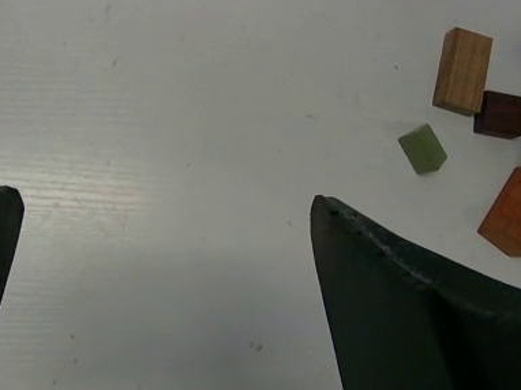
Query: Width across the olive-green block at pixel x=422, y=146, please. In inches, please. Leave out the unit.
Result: 1.0
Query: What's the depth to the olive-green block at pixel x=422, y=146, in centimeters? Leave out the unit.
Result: 37.6
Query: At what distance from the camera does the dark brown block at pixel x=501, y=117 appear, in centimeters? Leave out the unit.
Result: 38.1
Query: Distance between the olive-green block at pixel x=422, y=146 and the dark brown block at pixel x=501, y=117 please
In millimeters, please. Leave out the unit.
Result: 63
